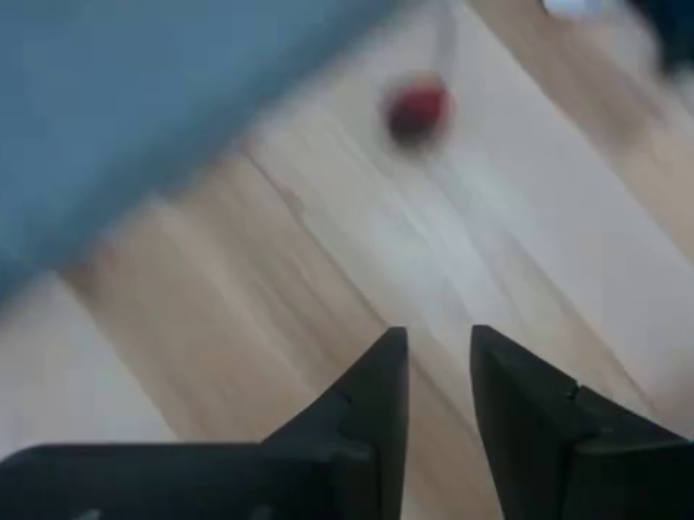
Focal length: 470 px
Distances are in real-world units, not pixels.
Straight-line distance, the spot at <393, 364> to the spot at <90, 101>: 14.3 cm.
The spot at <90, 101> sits 16.5 cm from the camera.
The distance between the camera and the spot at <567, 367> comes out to 15.2 cm.
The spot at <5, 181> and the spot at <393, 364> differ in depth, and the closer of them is the spot at <393, 364>.
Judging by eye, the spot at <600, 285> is 15.4 cm from the camera.
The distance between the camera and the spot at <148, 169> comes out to 16.5 cm.
